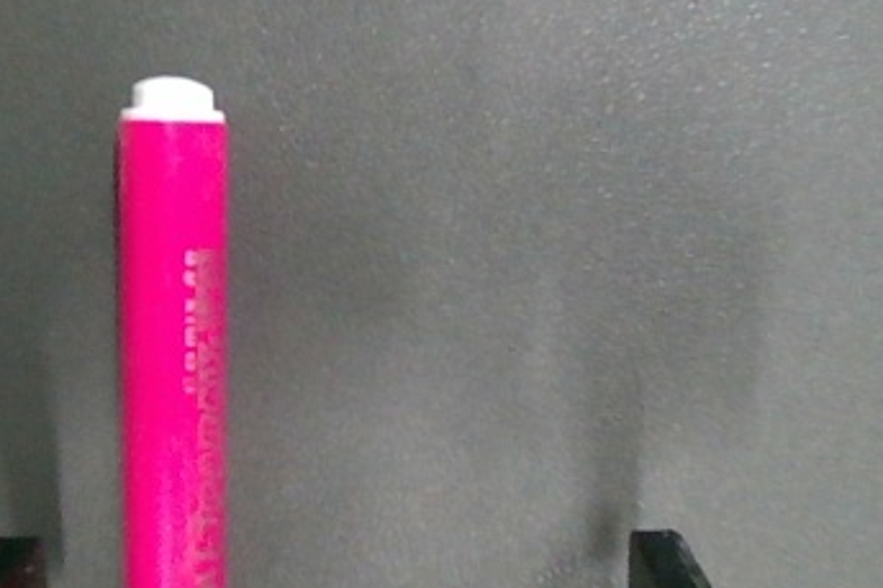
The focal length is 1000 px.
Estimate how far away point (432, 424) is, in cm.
15.7
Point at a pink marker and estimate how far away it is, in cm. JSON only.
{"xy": [173, 134], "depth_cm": 13.9}
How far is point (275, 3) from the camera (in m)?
0.154
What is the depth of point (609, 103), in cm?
15.5
